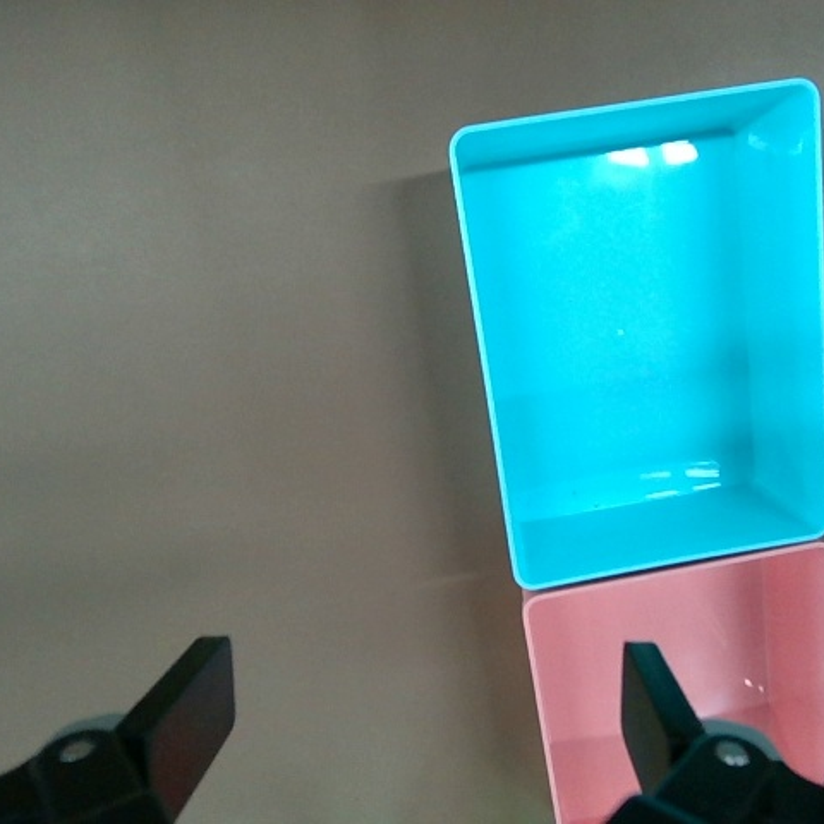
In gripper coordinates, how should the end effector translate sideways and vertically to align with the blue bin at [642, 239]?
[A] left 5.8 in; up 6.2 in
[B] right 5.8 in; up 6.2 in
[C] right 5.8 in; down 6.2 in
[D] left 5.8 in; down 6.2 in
B
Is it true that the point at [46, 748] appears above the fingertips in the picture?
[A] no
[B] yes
A
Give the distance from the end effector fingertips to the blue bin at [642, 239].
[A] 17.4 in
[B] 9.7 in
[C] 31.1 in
A
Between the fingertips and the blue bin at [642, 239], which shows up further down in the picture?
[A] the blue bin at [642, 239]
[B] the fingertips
B
